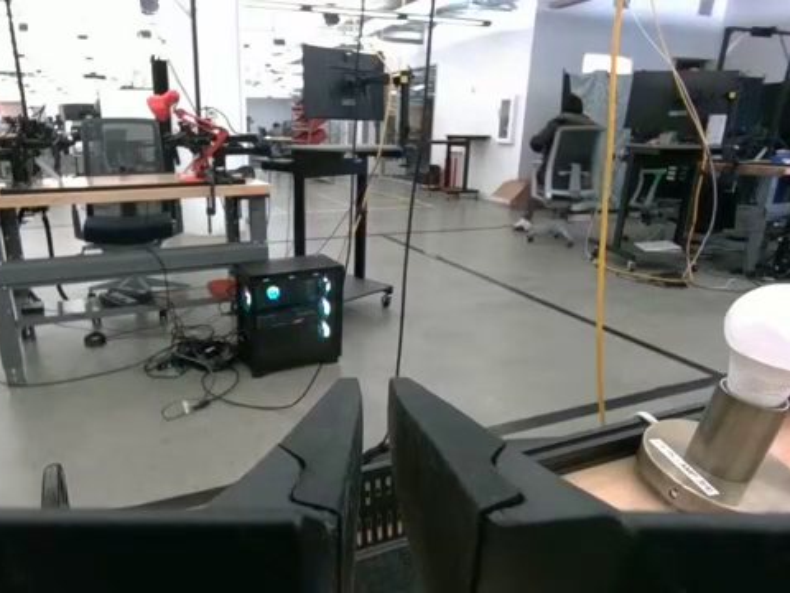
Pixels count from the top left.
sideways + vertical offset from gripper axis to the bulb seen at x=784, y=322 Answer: Move 10.4 inches to the right and 2.5 inches down.
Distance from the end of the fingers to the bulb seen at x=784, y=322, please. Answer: I'd put it at 13.2 inches.
